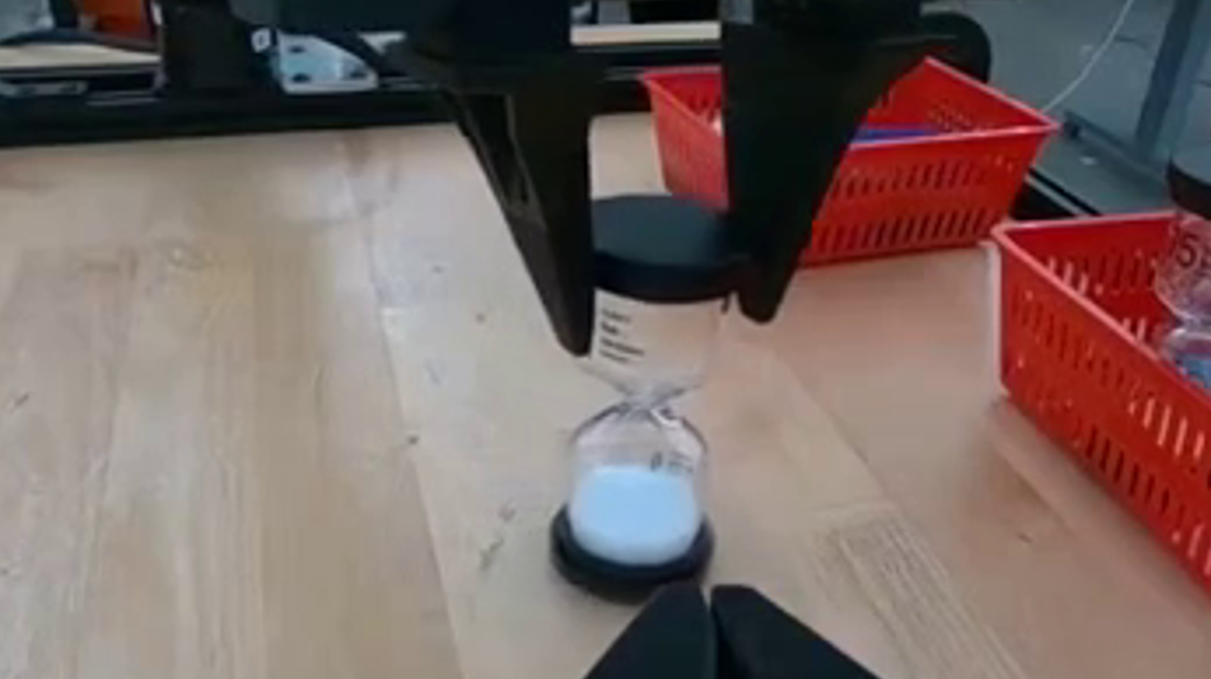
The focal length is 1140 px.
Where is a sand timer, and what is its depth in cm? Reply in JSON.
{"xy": [631, 533], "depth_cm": 30.5}
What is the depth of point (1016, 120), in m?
0.489
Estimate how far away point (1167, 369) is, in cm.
30.8
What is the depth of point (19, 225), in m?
0.500
